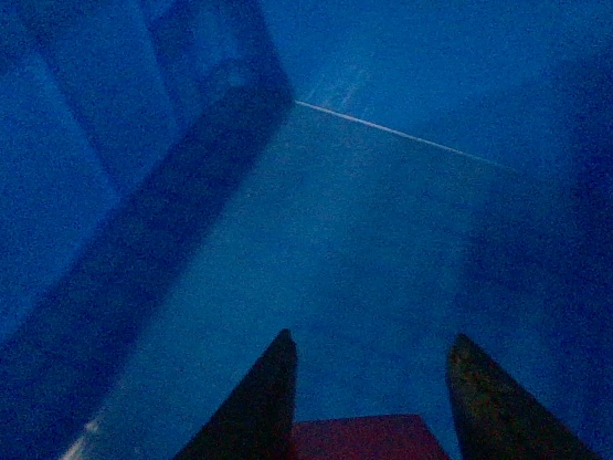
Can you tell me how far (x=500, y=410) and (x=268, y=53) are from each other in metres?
0.313

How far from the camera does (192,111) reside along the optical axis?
0.330 m

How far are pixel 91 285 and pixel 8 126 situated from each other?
3.99 inches

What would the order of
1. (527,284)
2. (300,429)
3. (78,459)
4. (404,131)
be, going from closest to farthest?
1. (300,429)
2. (78,459)
3. (527,284)
4. (404,131)

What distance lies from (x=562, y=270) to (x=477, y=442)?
238mm

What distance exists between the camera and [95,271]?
0.272m

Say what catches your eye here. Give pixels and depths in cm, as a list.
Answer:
- red block (368,456): 7.6 cm

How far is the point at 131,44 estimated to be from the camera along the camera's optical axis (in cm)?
25.7

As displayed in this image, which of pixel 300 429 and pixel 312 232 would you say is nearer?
pixel 300 429

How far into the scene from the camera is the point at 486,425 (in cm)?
7.6

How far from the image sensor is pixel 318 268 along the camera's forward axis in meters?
0.278

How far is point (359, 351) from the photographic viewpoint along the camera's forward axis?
9.73 inches

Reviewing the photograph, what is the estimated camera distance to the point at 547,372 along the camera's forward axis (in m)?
0.240

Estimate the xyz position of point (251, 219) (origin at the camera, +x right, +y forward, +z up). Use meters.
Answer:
(-0.036, 0.298, 0.007)

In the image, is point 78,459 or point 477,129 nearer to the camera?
point 78,459

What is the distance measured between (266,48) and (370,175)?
12.2 cm

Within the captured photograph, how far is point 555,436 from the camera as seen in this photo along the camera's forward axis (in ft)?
0.219

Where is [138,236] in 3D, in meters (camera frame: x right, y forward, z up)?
(-0.107, 0.288, -0.004)
